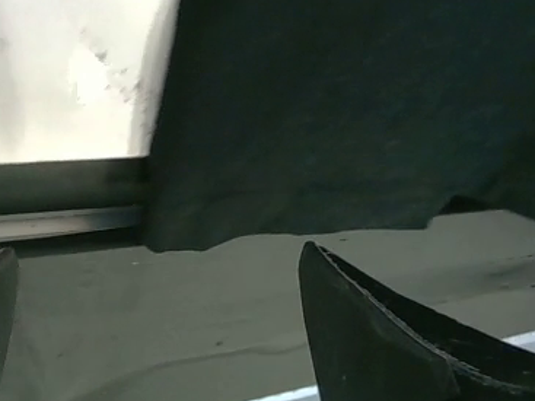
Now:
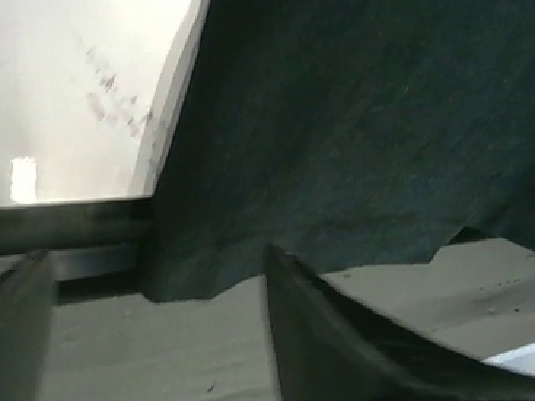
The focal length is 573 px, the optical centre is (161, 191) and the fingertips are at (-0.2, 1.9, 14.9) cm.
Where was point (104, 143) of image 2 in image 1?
[101, 108]
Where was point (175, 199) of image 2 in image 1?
[166, 157]
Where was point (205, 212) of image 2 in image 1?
[195, 171]
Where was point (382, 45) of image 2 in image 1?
[341, 21]
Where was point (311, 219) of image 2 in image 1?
[296, 181]
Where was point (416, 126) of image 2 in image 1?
[387, 94]
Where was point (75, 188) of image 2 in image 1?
[80, 147]
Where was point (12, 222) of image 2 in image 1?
[31, 179]
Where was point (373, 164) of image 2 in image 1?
[350, 129]
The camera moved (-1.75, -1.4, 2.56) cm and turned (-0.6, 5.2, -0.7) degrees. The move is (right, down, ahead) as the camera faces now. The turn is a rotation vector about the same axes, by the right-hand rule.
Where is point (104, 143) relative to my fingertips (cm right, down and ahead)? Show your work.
Match in image 1: (101, 108)
Lens distortion: small
Corrected for the turn = (101, 108) rotated by (0.6, -5.2, 0.7) degrees = (49, 100)
Shift in x = 49 - 104 = -55 px
Pixels from centre = 49 - 161 = -112 px
Depth = (focal length × move right - pixels from centre × move ahead) / shift = (573 × (-1.75) - (-112) × 2.56) / (-55) = (-1002.75 - (-286.72)) / (-55) = -716.03 / (-55) = 13.0 cm
Right of the camera = (x - centre x) × depth / focal length = (104 - 161) × 13.0 / 573 = -1.3 cm
Down from the camera = (y - centre y) × depth / focal length = (143 - 191) × 13.0 / 573 = -1.1 cm
Offset = (right, down, depth) - fingertips = (-1.3, -1.1, 13.0) - (-0.2, 1.9, 14.9) = (-1.1, -3.0, -1.9) cm
Would closing now pinch that exact spot? no
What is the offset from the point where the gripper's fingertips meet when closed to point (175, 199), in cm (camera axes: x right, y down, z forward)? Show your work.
Match in image 1: (166, 157)
Lens distortion: small
Corrected for the turn = (166, 157) rotated by (0.6, -5.2, 0.7) degrees = (114, 151)
Shift in x = 114 - 175 = -61 px
Pixels from centre = 114 - 161 = -47 px
Depth = (focal length × move right - pixels from centre × move ahead) / shift = (573 × (-1.75) - (-47) × 2.56) / (-61) = (-1002.75 - (-120.32)) / (-61) = -882.43 / (-61) = 14.5 cm
Right of the camera = (x - centre x) × depth / focal length = (175 - 161) × 14.5 / 573 = 0.4 cm
Down from the camera = (y - centre y) × depth / focal length = (199 - 191) × 14.5 / 573 = 0.2 cm
Offset = (right, down, depth) - fingertips = (0.4, 0.2, 14.5) - (-0.2, 1.9, 14.9) = (0.6, -1.7, -0.4) cm
Would closing now pinch that exact spot? maybe
